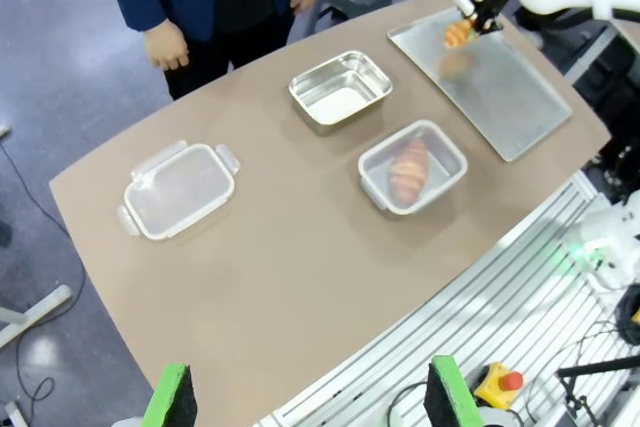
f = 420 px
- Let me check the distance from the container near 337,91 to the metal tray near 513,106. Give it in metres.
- 0.415 m.
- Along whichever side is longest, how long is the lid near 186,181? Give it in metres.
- 0.234 m.
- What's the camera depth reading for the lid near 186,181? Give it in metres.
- 0.734 m.
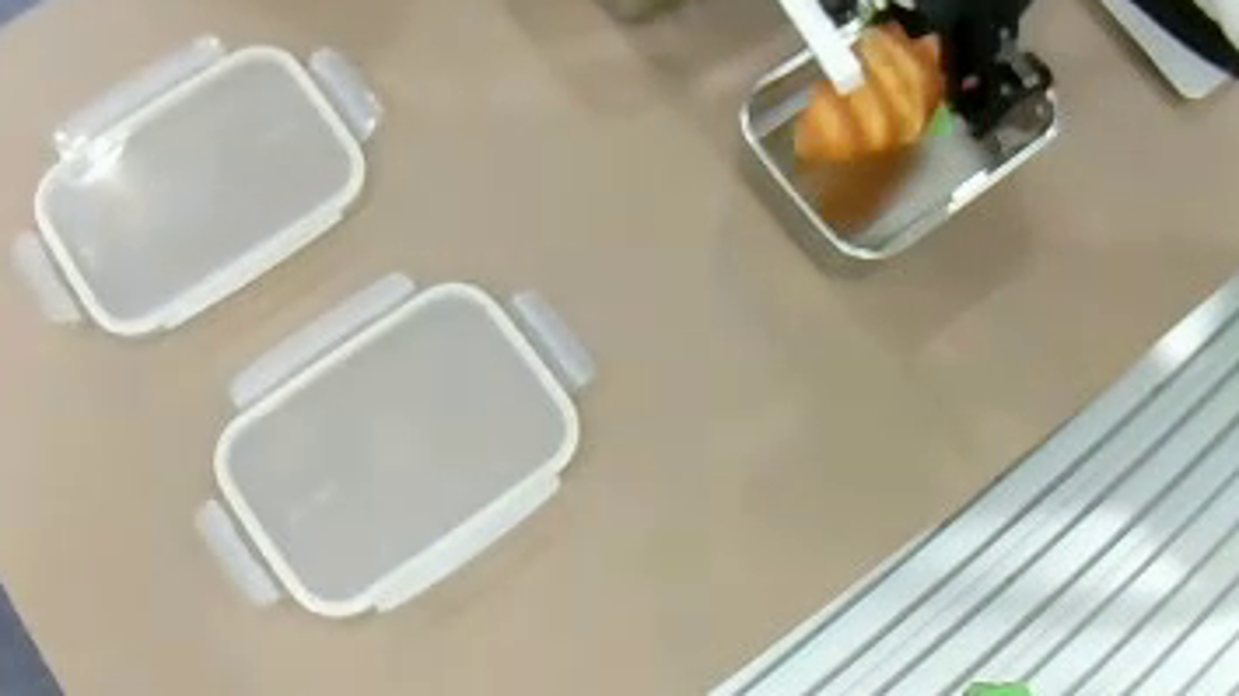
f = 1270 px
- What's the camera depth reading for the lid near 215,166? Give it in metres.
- 0.733 m.
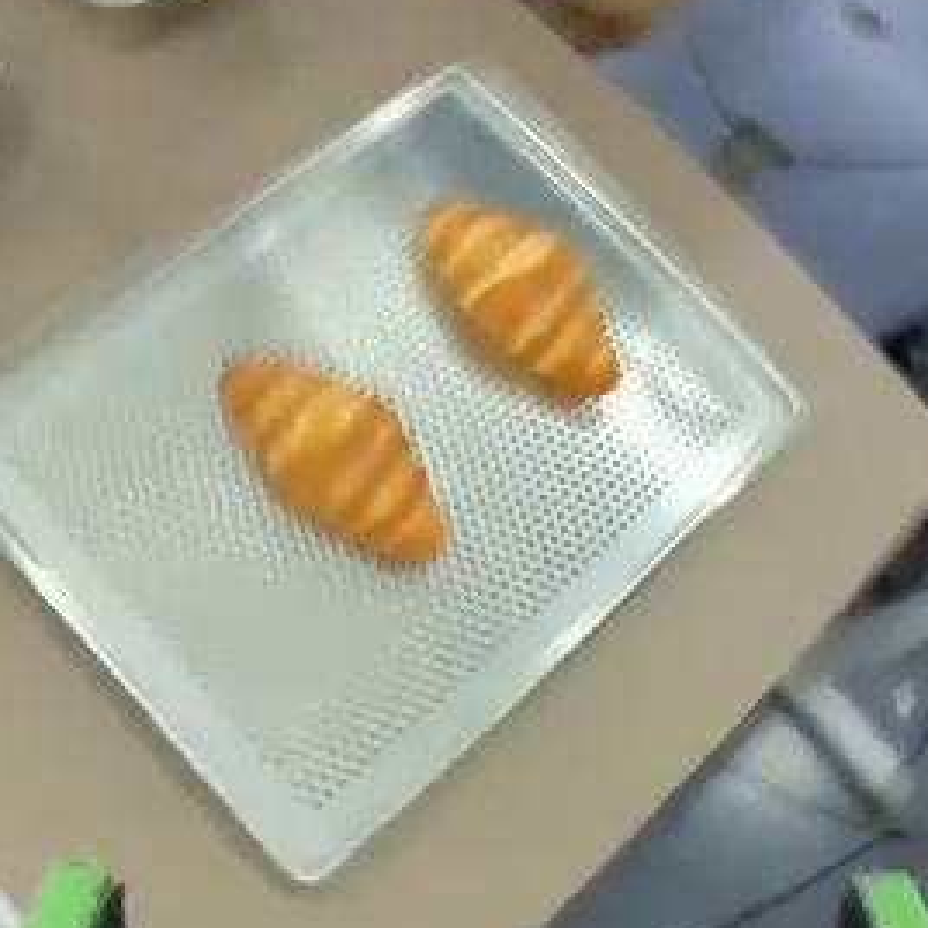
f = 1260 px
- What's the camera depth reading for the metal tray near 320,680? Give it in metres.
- 0.630 m.
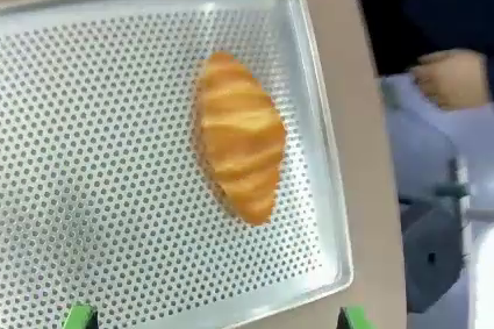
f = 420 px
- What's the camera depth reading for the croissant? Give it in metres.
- 0.318 m.
